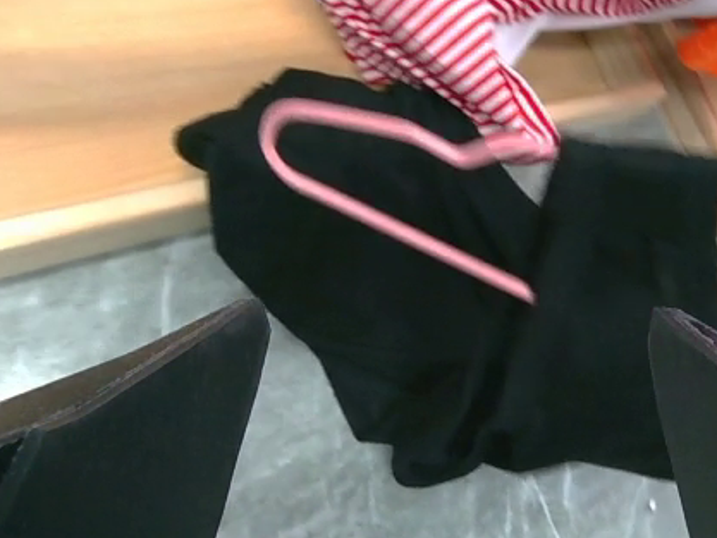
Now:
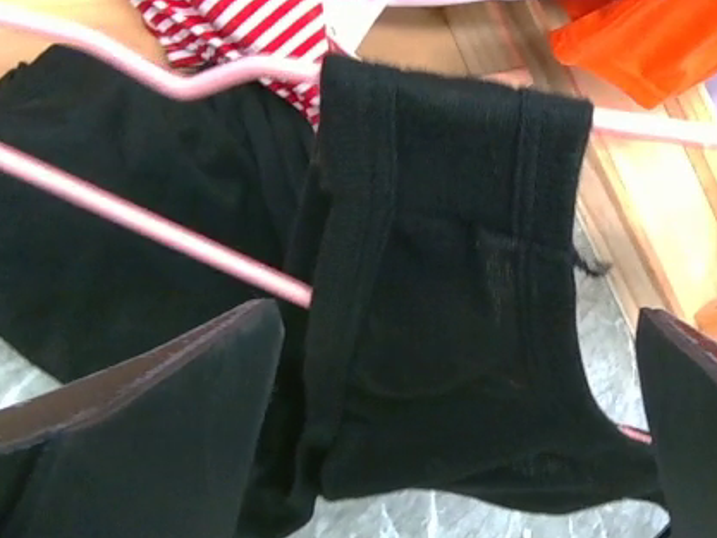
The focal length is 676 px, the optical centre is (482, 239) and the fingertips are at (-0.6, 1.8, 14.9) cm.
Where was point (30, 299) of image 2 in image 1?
[268, 263]
